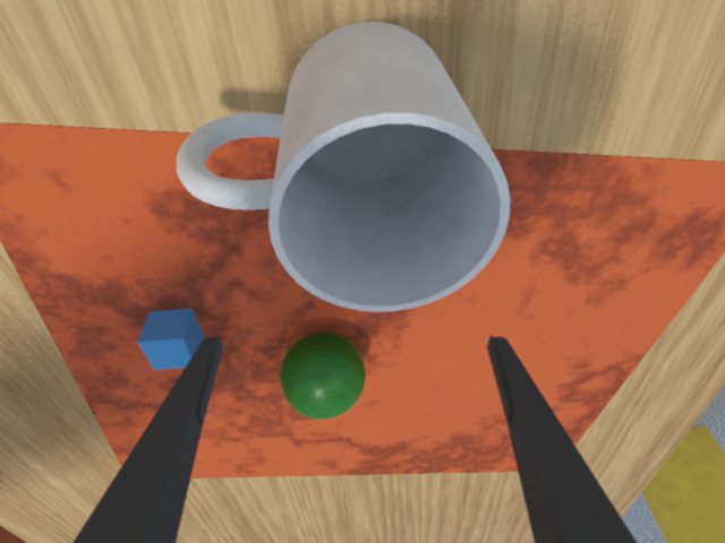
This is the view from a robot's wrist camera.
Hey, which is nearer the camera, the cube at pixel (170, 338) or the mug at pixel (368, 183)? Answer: mug
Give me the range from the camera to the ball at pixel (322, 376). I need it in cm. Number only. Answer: 28
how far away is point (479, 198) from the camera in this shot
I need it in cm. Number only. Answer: 17
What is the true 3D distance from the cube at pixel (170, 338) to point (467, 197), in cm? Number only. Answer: 20
